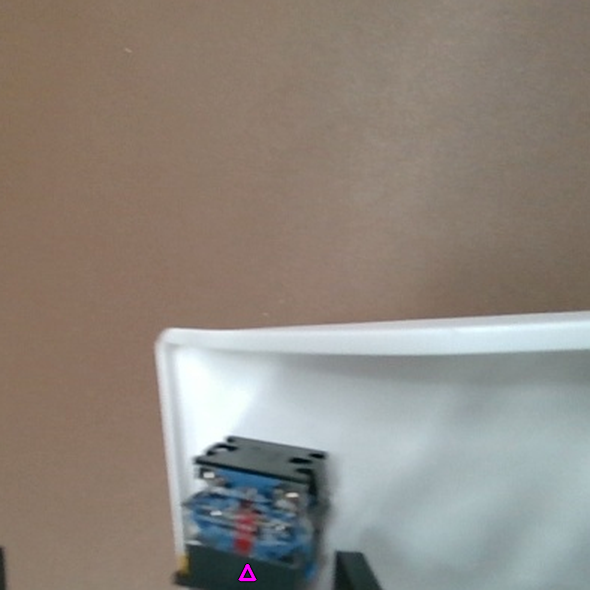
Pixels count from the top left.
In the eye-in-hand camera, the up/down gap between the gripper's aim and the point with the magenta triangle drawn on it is 0.3 centimetres down.
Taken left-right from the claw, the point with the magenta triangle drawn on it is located 2.1 centimetres right.
